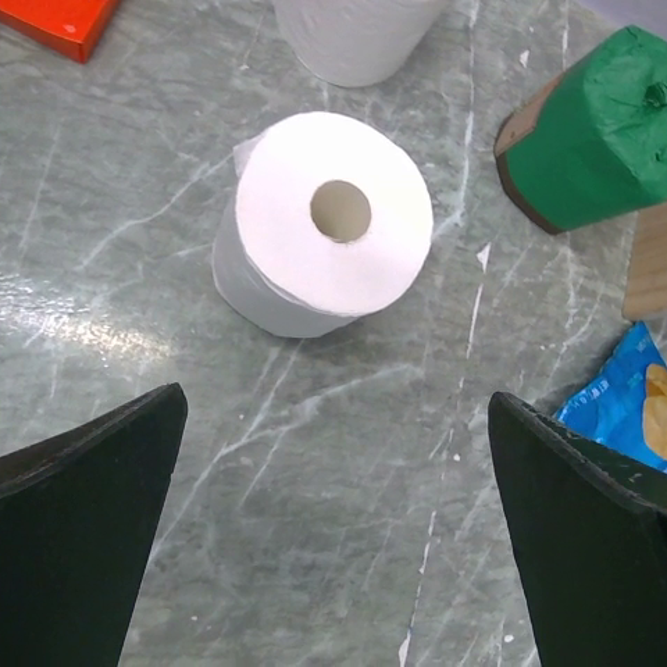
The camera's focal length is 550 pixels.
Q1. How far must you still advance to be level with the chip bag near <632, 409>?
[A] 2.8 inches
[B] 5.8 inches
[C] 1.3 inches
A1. [B] 5.8 inches

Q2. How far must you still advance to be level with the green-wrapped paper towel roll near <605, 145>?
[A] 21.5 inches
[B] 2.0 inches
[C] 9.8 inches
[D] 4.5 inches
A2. [C] 9.8 inches

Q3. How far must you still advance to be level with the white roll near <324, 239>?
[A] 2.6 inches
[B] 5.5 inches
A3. [B] 5.5 inches

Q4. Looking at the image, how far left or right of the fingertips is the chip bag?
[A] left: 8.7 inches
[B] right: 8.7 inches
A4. [B] right: 8.7 inches

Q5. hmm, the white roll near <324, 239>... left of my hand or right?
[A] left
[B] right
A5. [A] left

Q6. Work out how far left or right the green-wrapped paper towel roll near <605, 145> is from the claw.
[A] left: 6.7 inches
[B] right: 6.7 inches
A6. [B] right: 6.7 inches

